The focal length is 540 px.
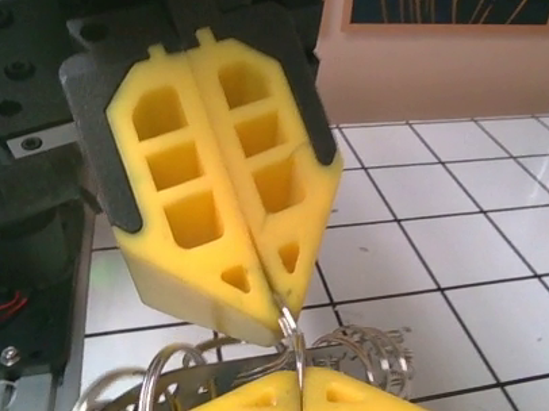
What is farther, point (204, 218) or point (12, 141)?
point (12, 141)

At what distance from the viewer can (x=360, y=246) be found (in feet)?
1.675

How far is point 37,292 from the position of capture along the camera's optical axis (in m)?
0.427

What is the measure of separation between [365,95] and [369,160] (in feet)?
0.541

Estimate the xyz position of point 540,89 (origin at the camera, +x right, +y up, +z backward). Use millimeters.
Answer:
(422, 184, -832)

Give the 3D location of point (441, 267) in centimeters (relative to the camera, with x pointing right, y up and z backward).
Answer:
(15.5, -5.7, -49.1)

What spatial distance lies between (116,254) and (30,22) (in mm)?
385

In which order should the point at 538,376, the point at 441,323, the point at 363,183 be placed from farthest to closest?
the point at 363,183
the point at 441,323
the point at 538,376

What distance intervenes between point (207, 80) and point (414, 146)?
594 millimetres

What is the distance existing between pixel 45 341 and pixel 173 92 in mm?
338

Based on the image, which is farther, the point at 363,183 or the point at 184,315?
the point at 363,183

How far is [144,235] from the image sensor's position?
4.16 inches

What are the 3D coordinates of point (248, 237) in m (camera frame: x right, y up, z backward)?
(-0.005, -0.006, -0.110)

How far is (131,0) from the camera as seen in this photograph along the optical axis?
12.3 cm

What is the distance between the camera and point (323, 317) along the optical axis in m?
0.437

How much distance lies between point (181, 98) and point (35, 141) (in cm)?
6.7

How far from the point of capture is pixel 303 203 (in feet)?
0.374

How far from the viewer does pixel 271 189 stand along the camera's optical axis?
0.389 feet

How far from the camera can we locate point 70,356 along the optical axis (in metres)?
0.394

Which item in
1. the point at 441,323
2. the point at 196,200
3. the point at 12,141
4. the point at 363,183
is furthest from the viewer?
the point at 363,183

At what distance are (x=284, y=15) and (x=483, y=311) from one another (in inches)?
15.53

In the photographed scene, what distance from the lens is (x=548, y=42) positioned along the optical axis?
78.7 centimetres

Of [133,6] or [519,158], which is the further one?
[519,158]
